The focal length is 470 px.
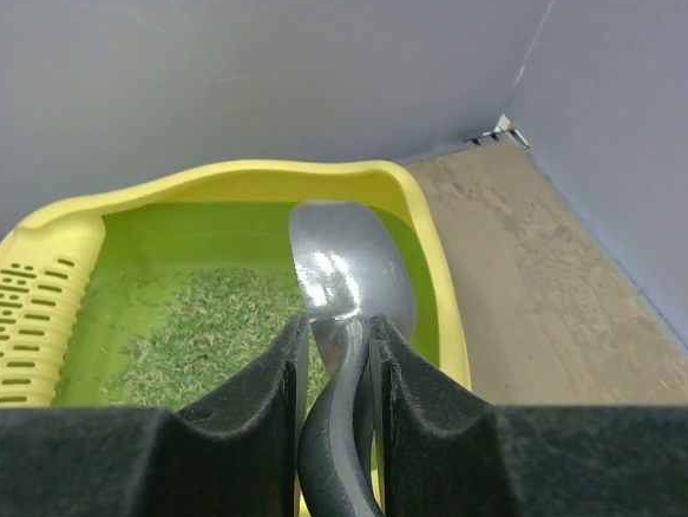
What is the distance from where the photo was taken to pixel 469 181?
55.6 centimetres

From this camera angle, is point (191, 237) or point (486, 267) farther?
point (486, 267)

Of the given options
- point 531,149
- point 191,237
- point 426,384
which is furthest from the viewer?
point 531,149

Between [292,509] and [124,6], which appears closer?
[292,509]

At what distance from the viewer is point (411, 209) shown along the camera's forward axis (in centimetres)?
32.2

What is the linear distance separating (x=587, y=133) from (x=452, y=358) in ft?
1.25

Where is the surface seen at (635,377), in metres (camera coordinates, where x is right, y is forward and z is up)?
(0.277, 0.433, -0.113)

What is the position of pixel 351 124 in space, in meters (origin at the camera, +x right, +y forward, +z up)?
(0.008, 0.542, 0.155)

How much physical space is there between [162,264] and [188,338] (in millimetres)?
83

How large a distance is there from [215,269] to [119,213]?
109mm

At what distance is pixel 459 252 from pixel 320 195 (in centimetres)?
18.9

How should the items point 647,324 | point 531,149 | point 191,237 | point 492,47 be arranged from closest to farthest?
point 191,237 → point 647,324 → point 492,47 → point 531,149

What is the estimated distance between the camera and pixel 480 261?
49.3 centimetres

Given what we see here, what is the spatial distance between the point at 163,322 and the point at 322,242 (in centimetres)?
29.8

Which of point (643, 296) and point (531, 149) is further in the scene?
point (531, 149)

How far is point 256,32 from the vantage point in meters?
0.41

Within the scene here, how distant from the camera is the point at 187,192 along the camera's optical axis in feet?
1.21

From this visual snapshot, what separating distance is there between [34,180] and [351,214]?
0.39 metres

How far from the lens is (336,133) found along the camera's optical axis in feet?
1.79

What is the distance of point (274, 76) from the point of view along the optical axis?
45.3 centimetres

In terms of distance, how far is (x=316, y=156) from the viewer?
0.56m

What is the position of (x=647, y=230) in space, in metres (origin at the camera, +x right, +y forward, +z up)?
(0.315, 0.478, 0.029)

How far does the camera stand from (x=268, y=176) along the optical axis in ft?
1.16
